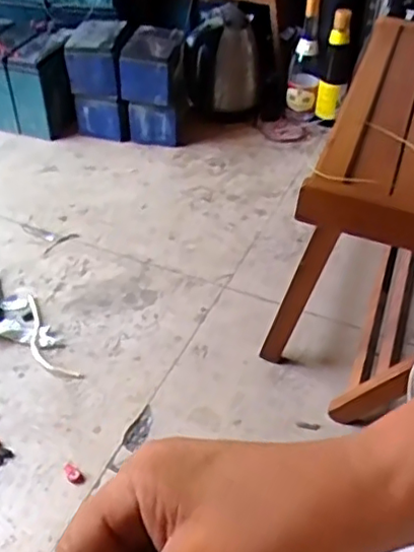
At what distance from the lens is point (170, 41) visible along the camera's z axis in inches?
53.69

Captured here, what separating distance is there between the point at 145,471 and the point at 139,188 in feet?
3.395

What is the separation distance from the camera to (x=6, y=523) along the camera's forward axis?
747 millimetres

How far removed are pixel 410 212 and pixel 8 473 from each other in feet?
1.873

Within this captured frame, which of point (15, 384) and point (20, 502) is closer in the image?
point (20, 502)

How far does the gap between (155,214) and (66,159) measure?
0.883ft

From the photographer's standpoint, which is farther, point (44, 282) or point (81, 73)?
point (81, 73)

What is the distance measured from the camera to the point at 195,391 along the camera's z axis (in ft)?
2.925

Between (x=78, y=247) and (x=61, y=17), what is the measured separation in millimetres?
594

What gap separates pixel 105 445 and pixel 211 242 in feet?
1.453

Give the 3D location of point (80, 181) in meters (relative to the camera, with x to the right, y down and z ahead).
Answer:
(-0.249, -0.185, 1.294)

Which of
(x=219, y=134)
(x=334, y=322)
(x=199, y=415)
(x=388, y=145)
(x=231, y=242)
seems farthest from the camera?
(x=219, y=134)

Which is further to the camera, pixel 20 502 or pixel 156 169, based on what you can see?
pixel 156 169

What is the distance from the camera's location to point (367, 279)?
102.6cm

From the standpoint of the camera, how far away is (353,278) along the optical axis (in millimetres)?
1035

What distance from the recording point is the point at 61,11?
1434 mm

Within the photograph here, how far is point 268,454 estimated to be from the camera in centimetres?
21.6

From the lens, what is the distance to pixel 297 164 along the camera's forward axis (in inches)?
53.78

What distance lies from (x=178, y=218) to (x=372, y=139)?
19.69 inches

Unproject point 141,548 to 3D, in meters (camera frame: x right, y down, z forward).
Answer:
(-0.023, 0.096, 0.221)

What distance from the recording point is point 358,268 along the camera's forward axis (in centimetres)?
104.2

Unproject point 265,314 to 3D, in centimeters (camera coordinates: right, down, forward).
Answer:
(9.2, 6.1, 99.7)

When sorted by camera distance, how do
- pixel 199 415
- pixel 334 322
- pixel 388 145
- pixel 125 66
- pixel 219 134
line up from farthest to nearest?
pixel 219 134 → pixel 125 66 → pixel 334 322 → pixel 199 415 → pixel 388 145
